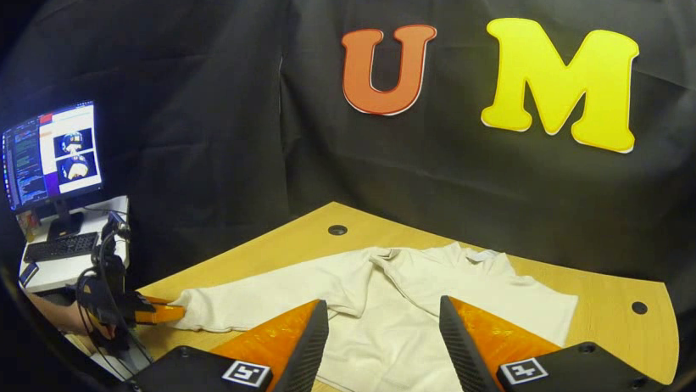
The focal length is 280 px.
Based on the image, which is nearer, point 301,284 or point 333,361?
point 333,361

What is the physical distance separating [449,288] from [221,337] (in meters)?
0.469

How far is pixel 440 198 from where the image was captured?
703mm

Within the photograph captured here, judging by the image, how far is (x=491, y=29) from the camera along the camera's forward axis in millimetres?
451

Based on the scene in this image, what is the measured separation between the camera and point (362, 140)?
2.707ft

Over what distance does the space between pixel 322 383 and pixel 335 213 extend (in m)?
0.651

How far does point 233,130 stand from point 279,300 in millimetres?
740

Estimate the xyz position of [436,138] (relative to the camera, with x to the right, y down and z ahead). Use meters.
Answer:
(0.225, -0.167, 0.656)

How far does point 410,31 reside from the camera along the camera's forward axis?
1.979 ft

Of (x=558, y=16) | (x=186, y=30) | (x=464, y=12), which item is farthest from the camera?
(x=186, y=30)

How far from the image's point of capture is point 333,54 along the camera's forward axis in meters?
0.801

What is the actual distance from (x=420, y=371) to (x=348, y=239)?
1.532 ft

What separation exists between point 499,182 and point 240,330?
0.664 meters

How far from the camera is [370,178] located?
33.62 inches

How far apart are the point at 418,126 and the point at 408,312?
51.7 centimetres

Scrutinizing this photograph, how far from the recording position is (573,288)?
436 mm

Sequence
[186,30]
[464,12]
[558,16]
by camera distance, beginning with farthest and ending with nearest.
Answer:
[186,30], [464,12], [558,16]

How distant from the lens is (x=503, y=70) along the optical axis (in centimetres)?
47.2

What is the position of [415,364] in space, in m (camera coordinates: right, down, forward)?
(0.091, 0.291, 0.328)

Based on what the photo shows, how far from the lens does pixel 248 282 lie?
55.5 cm

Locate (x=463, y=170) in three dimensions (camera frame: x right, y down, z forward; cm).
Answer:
(28.7, -6.9, 63.1)

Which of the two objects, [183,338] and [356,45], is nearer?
[183,338]

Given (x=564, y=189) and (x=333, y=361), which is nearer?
(x=333, y=361)
